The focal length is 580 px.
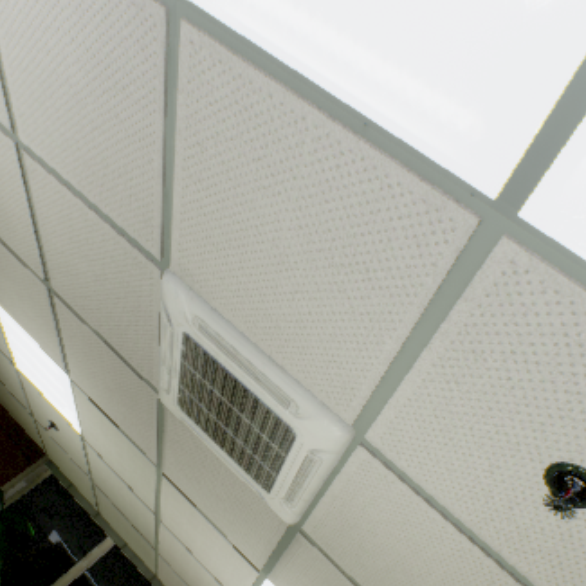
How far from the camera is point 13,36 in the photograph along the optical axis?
2.23m

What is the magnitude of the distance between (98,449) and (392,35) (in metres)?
4.32

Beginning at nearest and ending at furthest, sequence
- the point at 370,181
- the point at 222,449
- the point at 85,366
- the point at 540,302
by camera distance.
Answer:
the point at 540,302, the point at 370,181, the point at 222,449, the point at 85,366

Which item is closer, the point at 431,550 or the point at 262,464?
the point at 431,550

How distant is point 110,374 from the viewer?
11.3 feet

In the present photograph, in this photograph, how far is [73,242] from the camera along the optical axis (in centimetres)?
281

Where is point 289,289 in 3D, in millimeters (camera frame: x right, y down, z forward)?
(-19, 3, 1863)

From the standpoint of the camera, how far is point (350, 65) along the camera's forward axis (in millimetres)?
1352

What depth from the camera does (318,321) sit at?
6.05ft

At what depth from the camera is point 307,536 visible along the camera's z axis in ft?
8.99

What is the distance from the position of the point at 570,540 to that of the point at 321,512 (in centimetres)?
115

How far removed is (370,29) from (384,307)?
0.67 meters

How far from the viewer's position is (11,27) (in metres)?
2.21

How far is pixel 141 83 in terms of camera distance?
186 cm

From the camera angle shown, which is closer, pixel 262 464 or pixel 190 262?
pixel 190 262

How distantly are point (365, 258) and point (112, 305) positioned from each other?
171 cm

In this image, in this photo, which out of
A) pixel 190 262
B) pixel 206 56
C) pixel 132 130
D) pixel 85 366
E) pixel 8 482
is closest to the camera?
pixel 206 56

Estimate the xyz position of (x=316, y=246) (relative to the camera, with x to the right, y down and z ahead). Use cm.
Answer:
(6, -12, 169)

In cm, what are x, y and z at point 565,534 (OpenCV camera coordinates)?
(74, 67, 158)

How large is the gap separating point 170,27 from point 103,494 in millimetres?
5040

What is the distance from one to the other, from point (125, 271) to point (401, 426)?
1436 mm

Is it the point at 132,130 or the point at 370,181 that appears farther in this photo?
the point at 132,130

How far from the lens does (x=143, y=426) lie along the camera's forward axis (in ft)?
11.6
